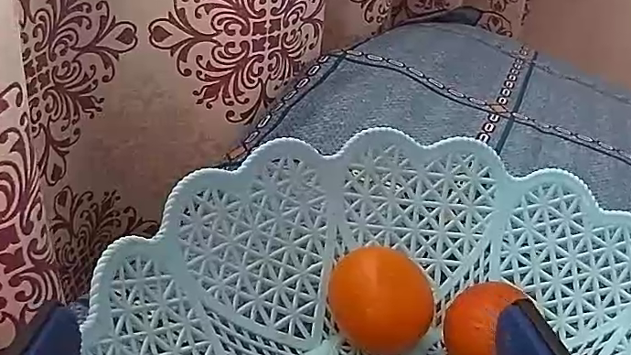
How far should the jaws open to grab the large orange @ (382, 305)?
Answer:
~36 mm
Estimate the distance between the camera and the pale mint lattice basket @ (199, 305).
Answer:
~186 mm
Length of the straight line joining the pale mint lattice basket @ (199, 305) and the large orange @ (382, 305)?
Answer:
~63 mm
